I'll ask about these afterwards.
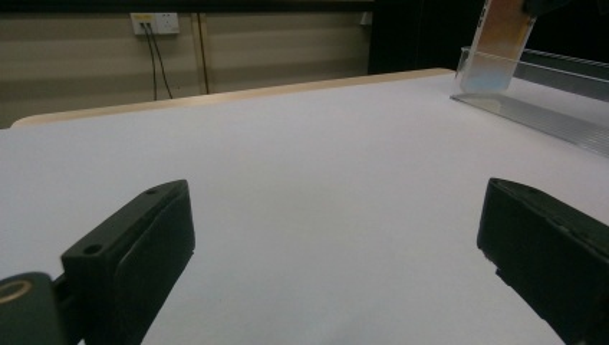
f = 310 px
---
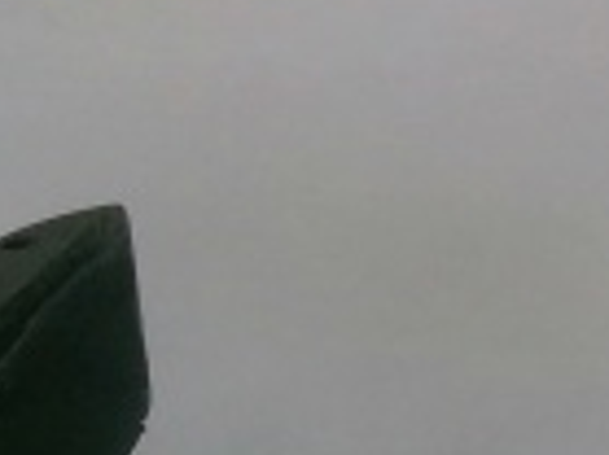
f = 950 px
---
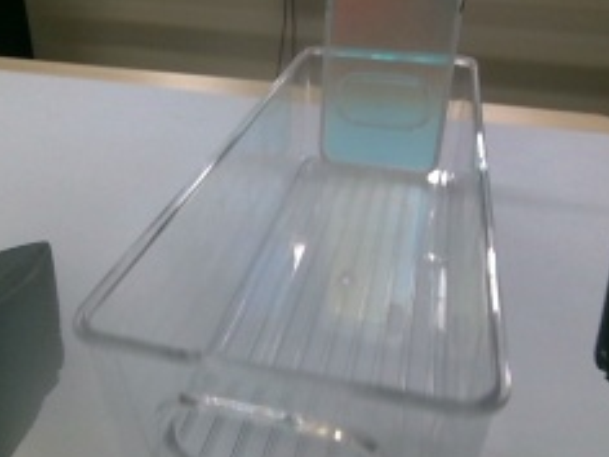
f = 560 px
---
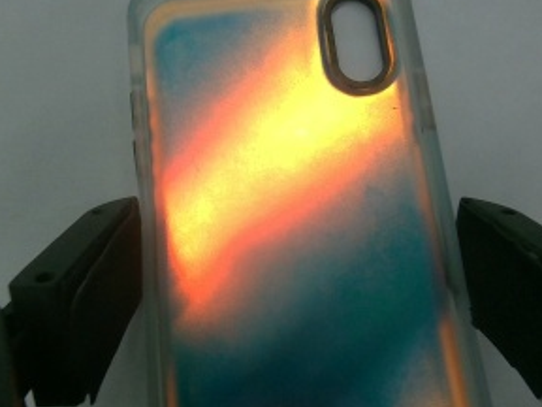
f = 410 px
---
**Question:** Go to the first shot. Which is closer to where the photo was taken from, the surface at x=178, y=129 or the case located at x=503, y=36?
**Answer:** the surface at x=178, y=129

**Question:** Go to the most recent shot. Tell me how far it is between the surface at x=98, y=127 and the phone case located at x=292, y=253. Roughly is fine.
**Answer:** 7 centimetres

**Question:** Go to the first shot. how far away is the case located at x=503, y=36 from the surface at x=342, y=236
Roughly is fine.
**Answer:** 40 centimetres

